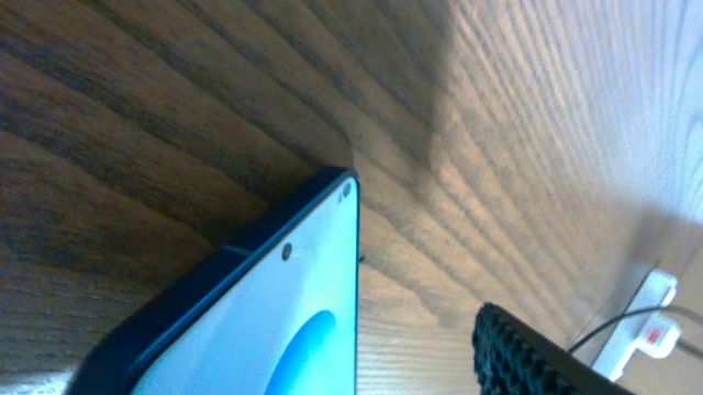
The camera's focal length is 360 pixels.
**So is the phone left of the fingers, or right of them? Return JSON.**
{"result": "left"}

